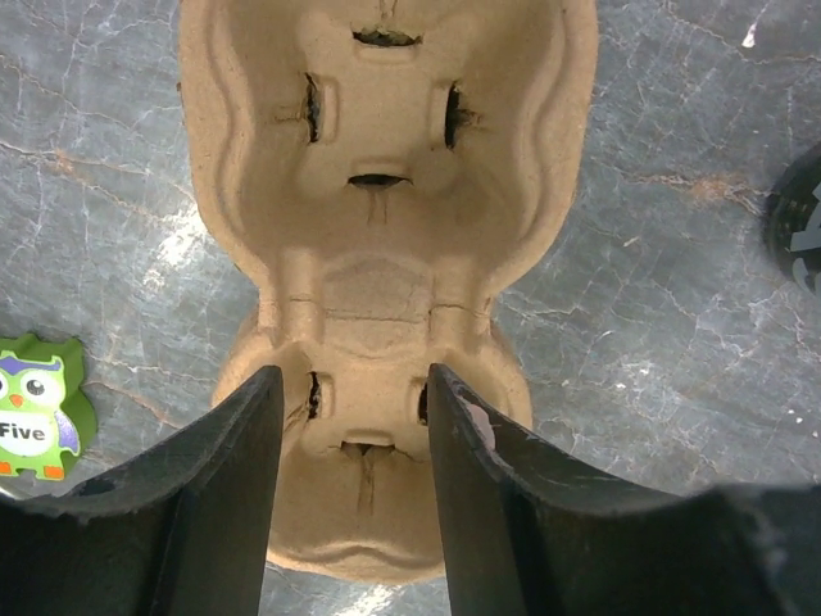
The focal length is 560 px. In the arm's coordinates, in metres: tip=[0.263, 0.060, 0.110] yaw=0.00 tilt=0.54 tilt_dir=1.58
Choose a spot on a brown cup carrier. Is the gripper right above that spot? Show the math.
Brown cup carrier: pixel (386, 112)
Spot straight below the gripper: (354, 346)
Error right in the picture ≈ 0.012 m
Error up in the picture ≈ 0.068 m
Picture right, in the arm's axes = (cos(yaw), sin(yaw)) = (cos(0.00), sin(0.00)) = (1.000, 0.000)
Picture up, in the arm's axes = (-sin(yaw), cos(yaw)) = (0.000, 1.000)
Move = error right · picture right + error up · picture up = 0.012 · (1.000, 0.000) + 0.068 · (0.000, 1.000) = (0.012, 0.068) m
Target = tip + move = (0.263, 0.060) + (0.012, 0.068) = (0.275, 0.128) m
Distance to move = √(0.012² + 0.068²) = 0.069 m
Lined up (within 0.02 m)? 0.069 ≥ 0.02, so no
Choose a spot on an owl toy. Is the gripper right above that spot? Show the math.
Owl toy: pixel (28, 416)
Spot straight below the gripper: (354, 346)
Error right in the picture ≈ -0.151 m
Error up in the picture ≈ -0.062 m
Picture right, in the arm's axes = (cos(yaw), sin(yaw)) = (cos(0.00), sin(0.00)) = (1.000, 0.000)
Picture up, in the arm's axes = (-sin(yaw), cos(yaw)) = (0.000, 1.000)
Move = error right · picture right + error up · picture up = -0.151 · (1.000, 0.000) + (-0.062) · (0.000, 1.000) = (-0.151, -0.062) m
Target = tip + move = (0.263, 0.060) + (-0.151, -0.062) = (0.112, -0.002) m
Distance to move = √((-0.151)² + (-0.062)²) = 0.163 m
Lined up (within 0.02 m)? 0.163 ≥ 0.02, so no
